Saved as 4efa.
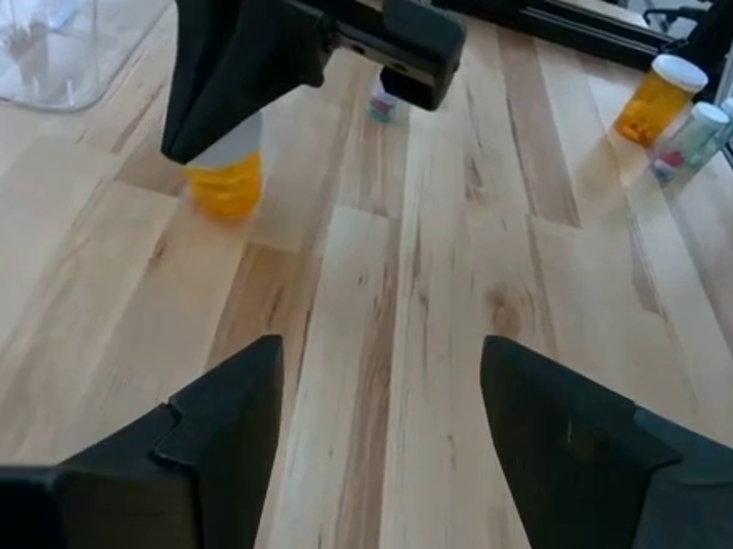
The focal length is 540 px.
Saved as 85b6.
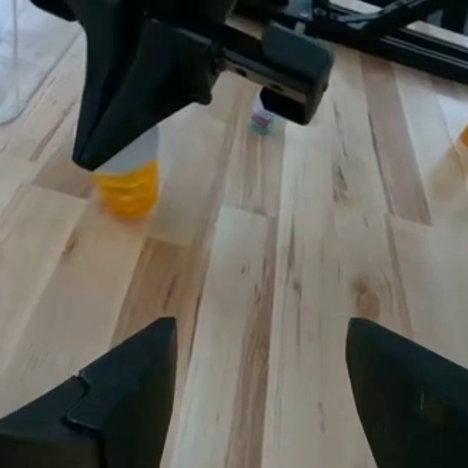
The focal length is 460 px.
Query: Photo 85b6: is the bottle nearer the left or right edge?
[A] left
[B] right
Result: A
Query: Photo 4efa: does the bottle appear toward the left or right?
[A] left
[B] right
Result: A
